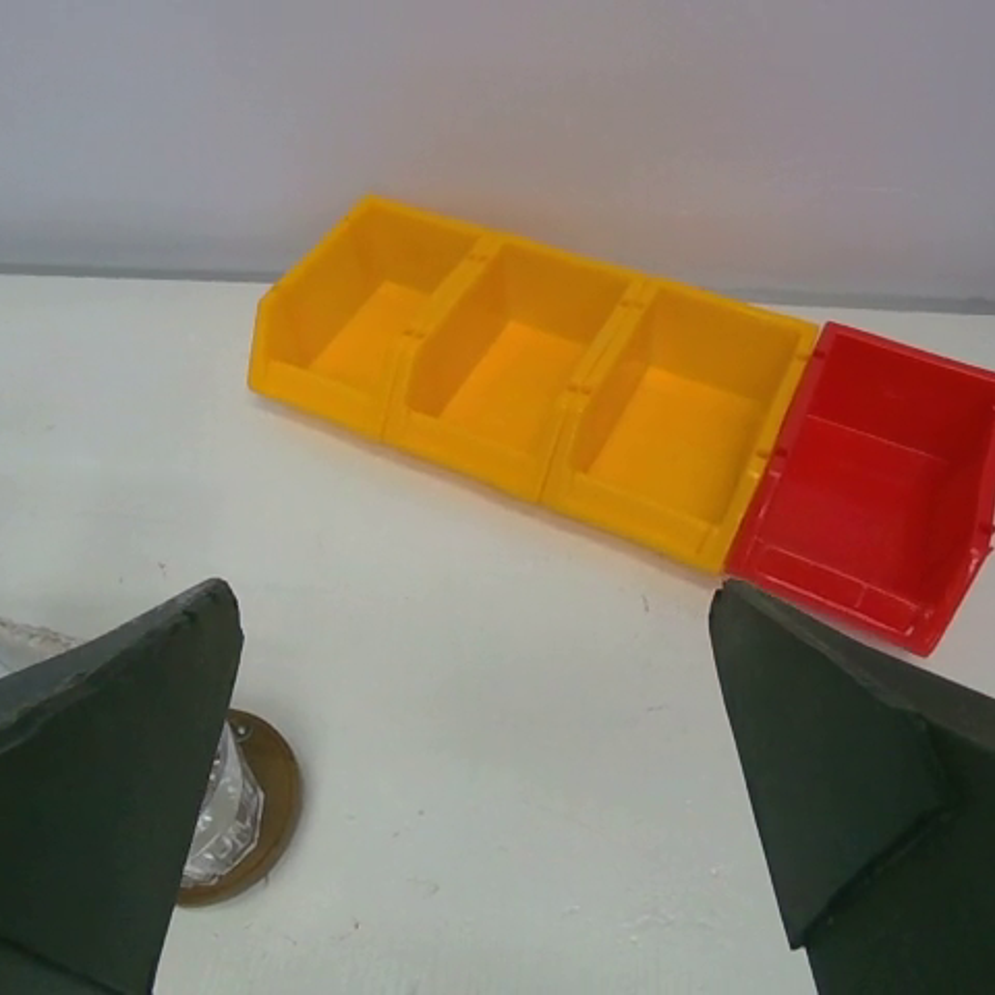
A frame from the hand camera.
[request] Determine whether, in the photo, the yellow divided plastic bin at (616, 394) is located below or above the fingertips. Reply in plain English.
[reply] In the photo, the yellow divided plastic bin at (616, 394) is above the fingertips.
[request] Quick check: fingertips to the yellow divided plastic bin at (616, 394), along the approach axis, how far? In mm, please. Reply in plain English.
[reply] 332 mm or so.
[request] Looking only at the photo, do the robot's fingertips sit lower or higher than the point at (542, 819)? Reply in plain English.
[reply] The robot's fingertips are higher in the photo.
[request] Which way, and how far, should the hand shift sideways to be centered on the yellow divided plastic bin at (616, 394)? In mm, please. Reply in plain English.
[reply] I'd say 93 mm right.
